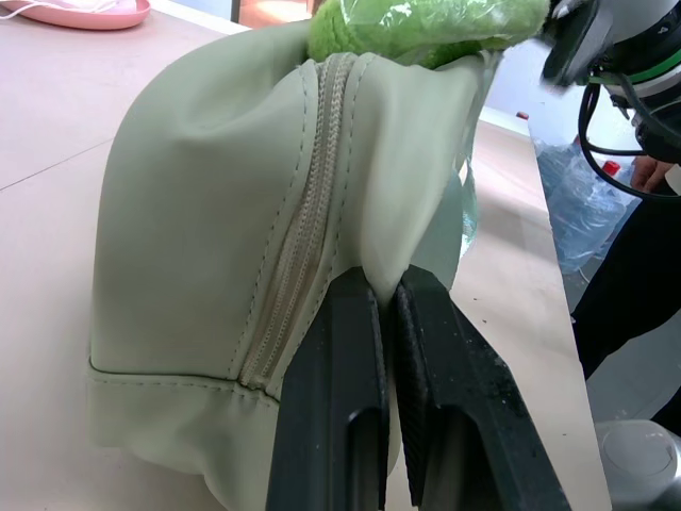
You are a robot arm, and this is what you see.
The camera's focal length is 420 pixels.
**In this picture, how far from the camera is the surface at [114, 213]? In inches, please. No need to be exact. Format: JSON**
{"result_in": 4}

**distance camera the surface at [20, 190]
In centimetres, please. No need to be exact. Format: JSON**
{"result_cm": 26}

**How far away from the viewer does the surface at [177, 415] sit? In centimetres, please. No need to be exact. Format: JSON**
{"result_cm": 11}

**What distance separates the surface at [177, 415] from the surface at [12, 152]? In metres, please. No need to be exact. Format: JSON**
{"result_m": 0.29}

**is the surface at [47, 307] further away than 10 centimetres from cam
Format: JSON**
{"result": true}

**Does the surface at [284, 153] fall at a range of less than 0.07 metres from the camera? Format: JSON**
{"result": false}

